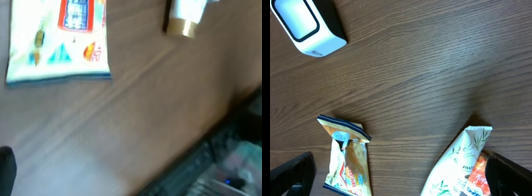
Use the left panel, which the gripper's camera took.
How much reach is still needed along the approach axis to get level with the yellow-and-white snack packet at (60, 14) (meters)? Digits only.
0.222
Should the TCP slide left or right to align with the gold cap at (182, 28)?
right
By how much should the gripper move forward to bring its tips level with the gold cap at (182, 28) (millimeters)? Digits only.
314
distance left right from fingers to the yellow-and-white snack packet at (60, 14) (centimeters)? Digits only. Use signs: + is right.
-9.4
